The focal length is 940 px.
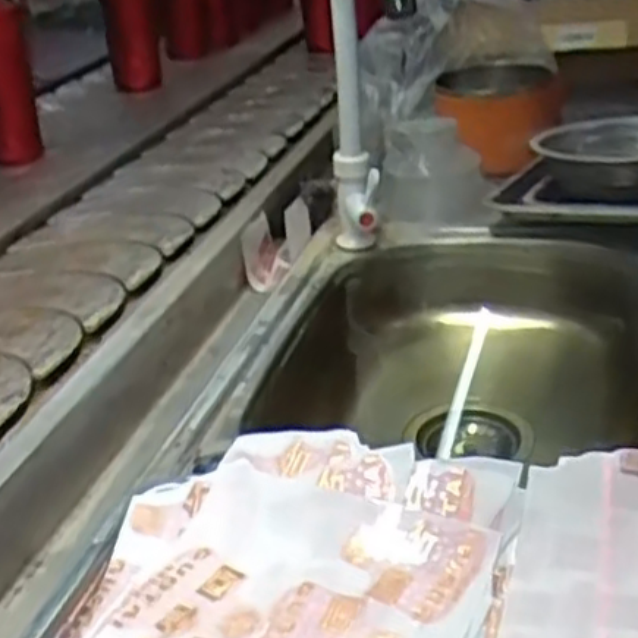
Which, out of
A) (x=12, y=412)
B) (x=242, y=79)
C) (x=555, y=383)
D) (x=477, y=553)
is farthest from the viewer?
(x=242, y=79)

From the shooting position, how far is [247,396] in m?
0.708

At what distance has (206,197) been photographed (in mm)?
1022

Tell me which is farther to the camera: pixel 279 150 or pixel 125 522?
pixel 279 150

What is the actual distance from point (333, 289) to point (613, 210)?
0.270 meters

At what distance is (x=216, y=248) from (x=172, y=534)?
392mm

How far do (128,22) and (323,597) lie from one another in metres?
1.203

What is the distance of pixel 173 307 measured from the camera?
77.7cm

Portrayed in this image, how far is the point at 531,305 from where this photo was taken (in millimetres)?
946

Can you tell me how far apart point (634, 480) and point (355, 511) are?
15.8 cm

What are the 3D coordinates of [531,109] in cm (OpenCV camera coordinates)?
(25.3, -24.8, 112.7)

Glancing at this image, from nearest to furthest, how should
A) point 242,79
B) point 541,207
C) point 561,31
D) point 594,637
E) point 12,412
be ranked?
1. point 594,637
2. point 12,412
3. point 541,207
4. point 561,31
5. point 242,79

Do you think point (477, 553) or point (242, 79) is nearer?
point (477, 553)

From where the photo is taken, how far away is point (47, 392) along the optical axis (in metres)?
0.688

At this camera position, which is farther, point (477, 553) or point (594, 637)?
point (477, 553)

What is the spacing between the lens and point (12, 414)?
644mm

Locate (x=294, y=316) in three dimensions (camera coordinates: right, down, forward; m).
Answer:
(-0.022, -0.002, 0.821)

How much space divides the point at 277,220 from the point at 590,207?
1.017ft

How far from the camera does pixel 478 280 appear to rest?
0.949 m

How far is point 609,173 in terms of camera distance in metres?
0.872

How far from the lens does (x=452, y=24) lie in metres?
1.114

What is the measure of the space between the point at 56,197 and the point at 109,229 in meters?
0.108

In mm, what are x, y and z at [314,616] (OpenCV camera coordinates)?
(-2, 154, 473)
